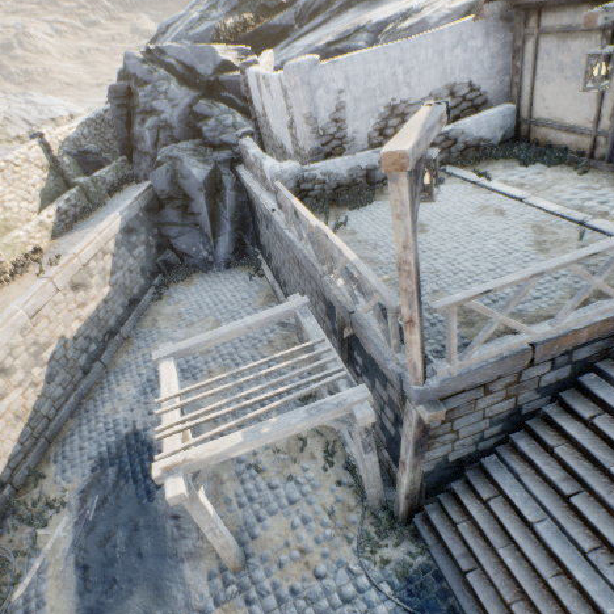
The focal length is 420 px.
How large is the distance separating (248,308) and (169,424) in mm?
8318

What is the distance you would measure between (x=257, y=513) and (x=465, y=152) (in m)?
9.90

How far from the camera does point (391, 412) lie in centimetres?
698

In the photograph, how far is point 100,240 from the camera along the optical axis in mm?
14020

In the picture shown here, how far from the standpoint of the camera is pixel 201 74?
1779 cm

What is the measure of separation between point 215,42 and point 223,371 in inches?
712

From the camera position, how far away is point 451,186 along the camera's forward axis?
10.4m

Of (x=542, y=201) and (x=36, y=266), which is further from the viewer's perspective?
(x=36, y=266)

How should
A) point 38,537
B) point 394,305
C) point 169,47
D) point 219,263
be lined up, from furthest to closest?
point 169,47 → point 219,263 → point 38,537 → point 394,305

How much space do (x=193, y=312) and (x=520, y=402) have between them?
11.2 metres

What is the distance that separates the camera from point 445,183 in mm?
10719

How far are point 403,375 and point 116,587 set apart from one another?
6.72 metres

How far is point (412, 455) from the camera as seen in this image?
6.31m

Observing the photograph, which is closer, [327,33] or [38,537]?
[38,537]

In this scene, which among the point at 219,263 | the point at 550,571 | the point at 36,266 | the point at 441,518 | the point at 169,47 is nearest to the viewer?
the point at 550,571

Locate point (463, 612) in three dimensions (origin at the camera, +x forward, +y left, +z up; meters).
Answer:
(6.07, -2.26, -4.45)

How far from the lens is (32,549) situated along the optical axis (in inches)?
319

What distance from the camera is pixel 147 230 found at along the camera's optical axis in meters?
17.1

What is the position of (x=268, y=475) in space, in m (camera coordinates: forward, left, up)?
(8.68, 0.84, -3.62)

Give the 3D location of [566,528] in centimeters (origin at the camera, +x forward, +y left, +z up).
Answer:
(572, -338, -293)

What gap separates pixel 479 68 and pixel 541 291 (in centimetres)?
686

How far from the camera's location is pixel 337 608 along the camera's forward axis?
6426 mm

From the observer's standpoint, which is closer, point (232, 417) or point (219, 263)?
point (232, 417)
